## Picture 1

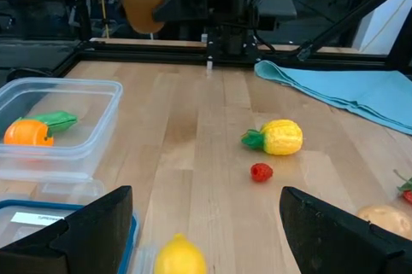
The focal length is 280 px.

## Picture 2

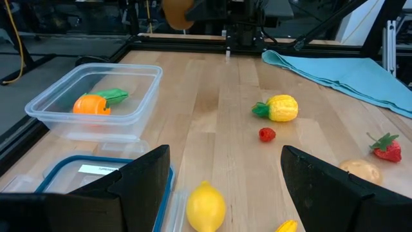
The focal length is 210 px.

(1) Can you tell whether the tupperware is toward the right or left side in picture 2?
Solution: left
